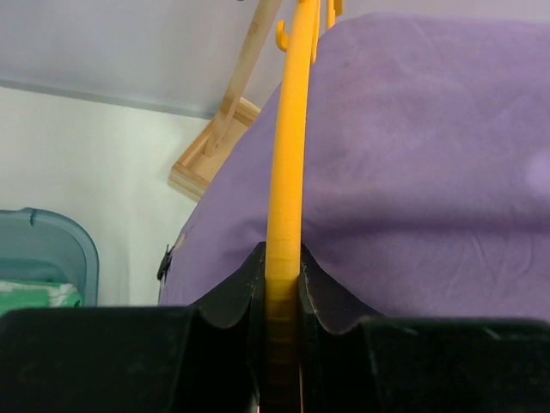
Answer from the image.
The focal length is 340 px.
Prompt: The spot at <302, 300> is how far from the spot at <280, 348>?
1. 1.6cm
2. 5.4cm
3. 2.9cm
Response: 1

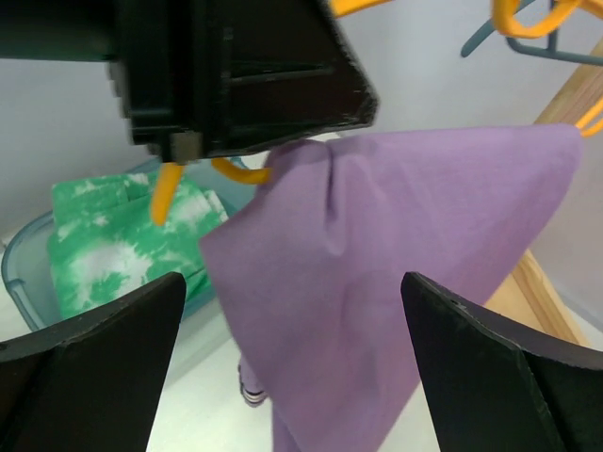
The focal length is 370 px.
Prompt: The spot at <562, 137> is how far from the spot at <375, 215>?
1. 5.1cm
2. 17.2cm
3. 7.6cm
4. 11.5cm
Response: 2

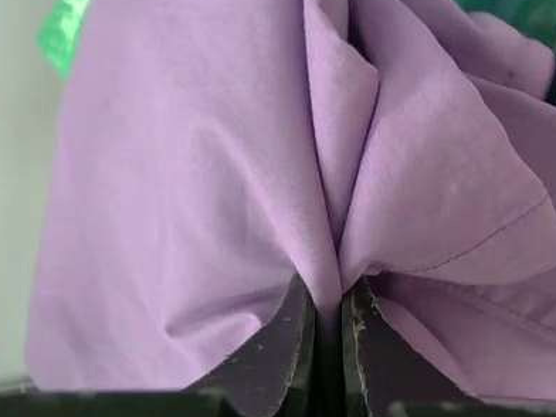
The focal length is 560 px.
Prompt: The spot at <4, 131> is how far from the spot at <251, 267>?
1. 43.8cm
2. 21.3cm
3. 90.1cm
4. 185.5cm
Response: 1

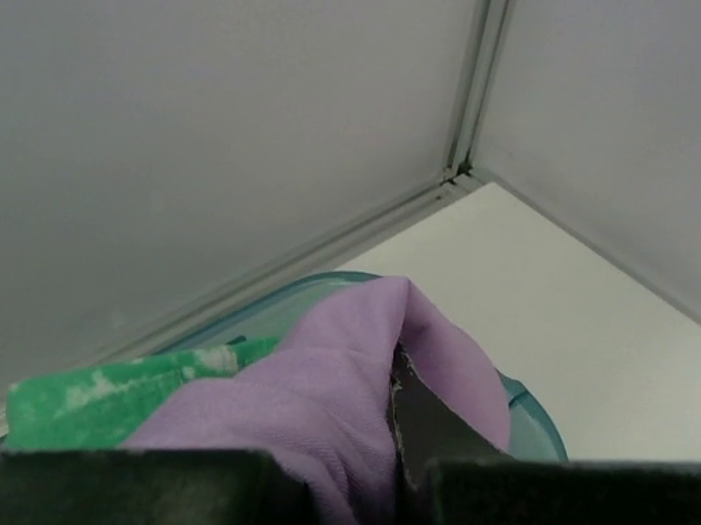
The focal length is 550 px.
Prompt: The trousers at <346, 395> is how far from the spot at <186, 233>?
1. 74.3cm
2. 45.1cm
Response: 2

